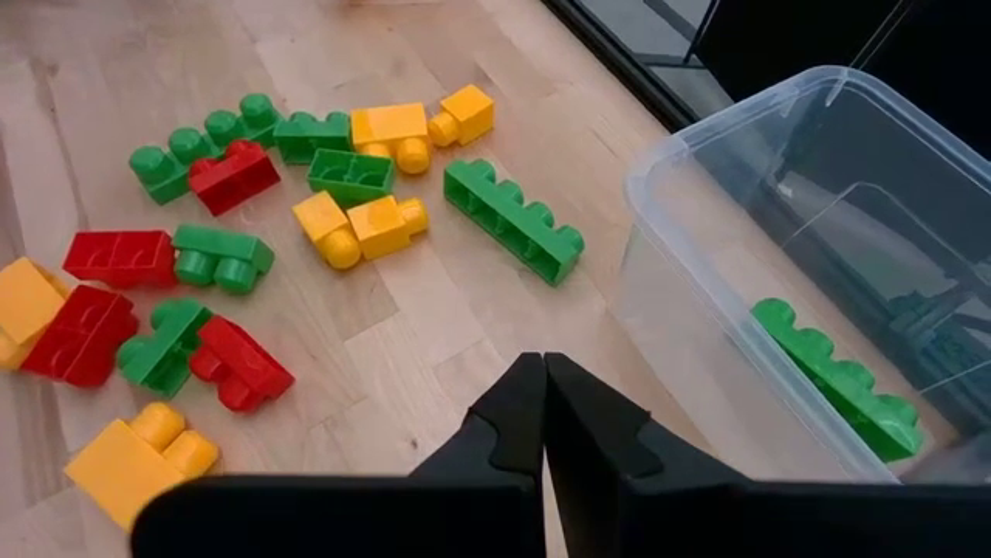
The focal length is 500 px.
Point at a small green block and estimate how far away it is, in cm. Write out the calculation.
Location: (152, 357)
Edges: (142, 385), (185, 299)
Size in the image = √((185 - 142)² + (385 - 299)²) = 96 px
Real size ≈ 6.1 cm
Depth = focal length × real size / size in the image = 500 × 6.1 / 96 = 31.8 cm
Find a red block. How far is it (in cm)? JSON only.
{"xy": [233, 363], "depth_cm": 32.7}
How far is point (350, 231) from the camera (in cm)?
38.0
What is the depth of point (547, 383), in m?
0.087
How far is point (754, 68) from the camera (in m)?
1.505
